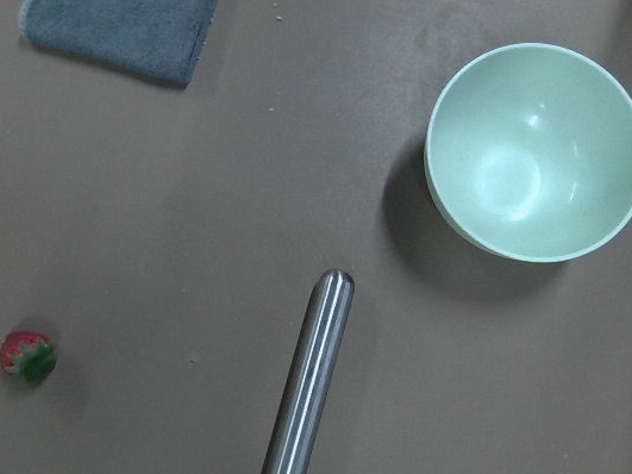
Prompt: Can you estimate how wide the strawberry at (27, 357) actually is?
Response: 0.032 metres

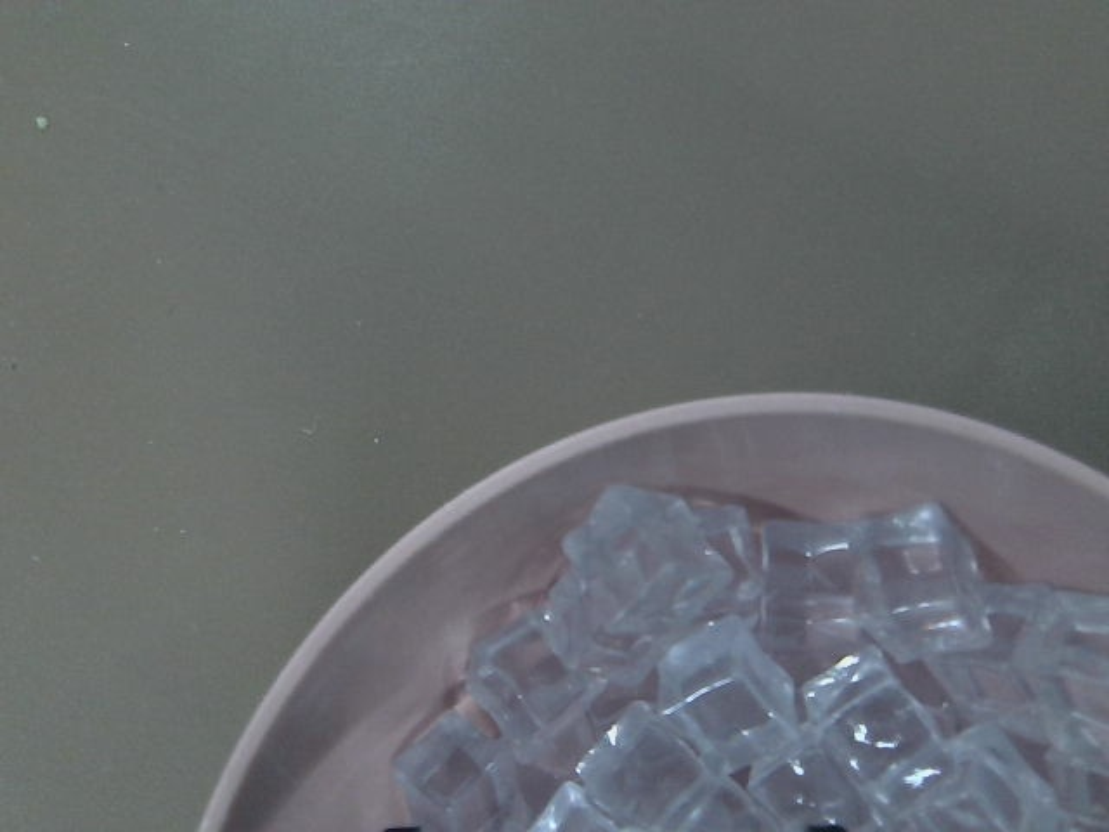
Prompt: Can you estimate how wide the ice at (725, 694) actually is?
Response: 0.029 metres

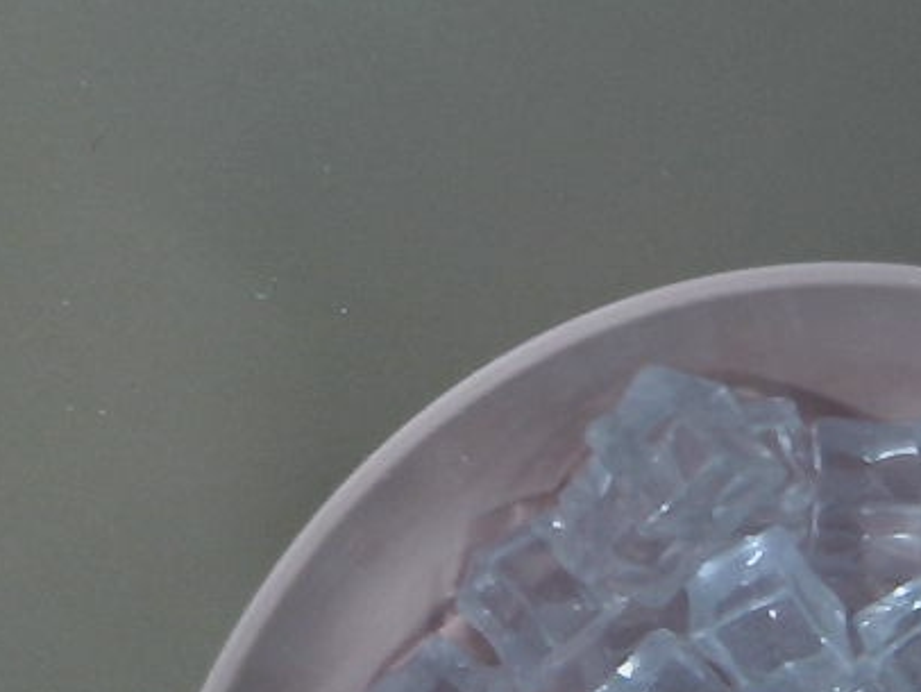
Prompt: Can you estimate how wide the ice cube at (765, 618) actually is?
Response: 0.024 metres

